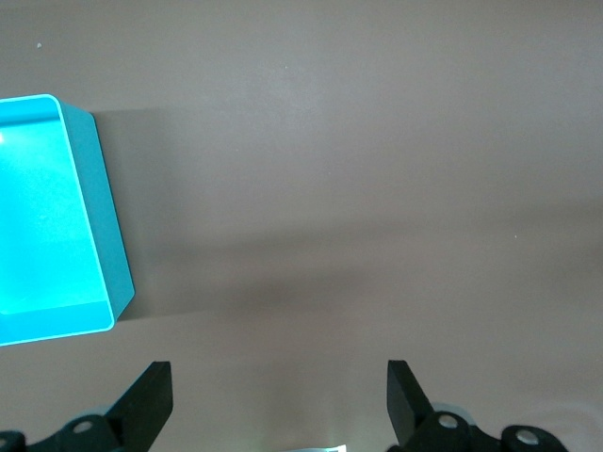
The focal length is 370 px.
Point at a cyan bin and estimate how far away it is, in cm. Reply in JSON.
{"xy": [94, 188], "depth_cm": 50.3}
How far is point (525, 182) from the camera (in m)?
0.595
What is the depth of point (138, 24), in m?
0.505
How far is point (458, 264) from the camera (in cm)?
62.3
